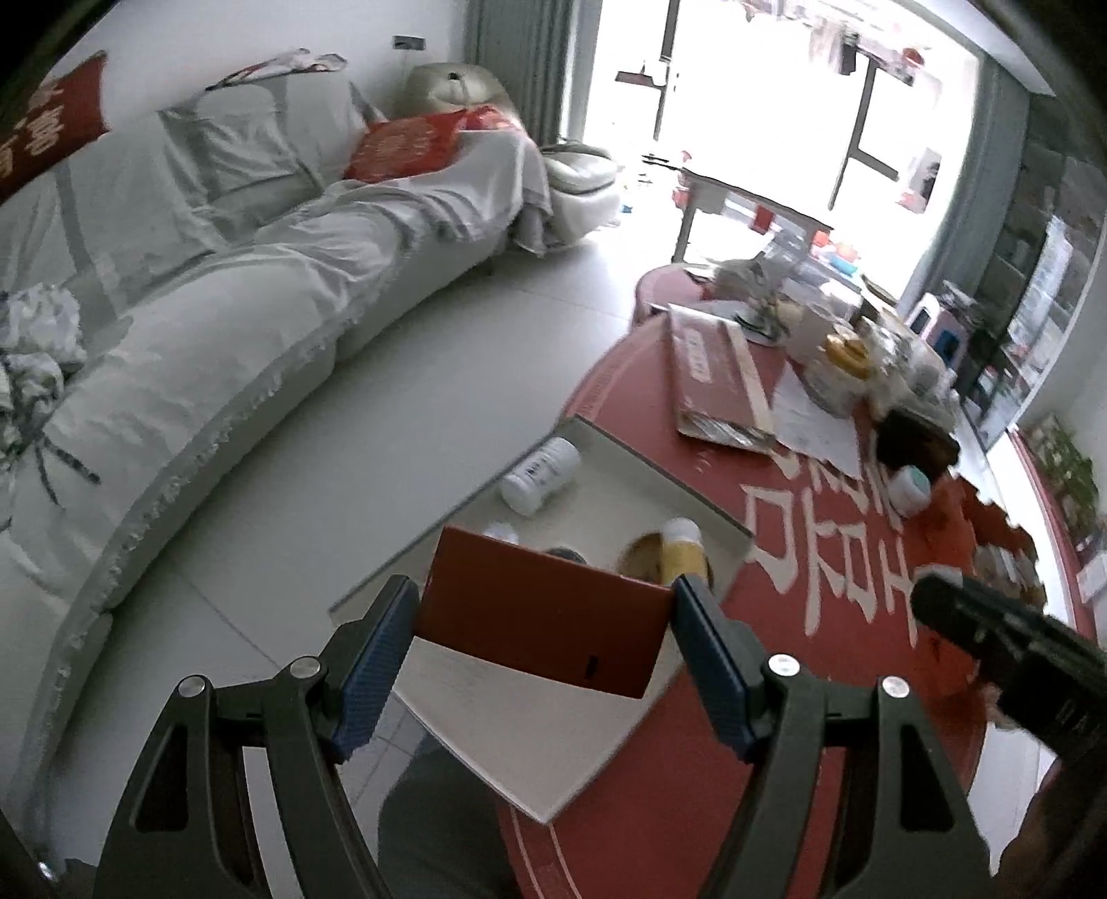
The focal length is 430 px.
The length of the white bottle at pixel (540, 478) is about 8cm.
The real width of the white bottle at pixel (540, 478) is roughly 4cm.
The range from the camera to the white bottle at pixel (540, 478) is 35cm.
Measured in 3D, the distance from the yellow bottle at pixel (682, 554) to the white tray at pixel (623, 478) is 12cm.
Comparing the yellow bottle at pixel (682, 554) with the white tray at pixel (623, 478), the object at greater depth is the white tray.
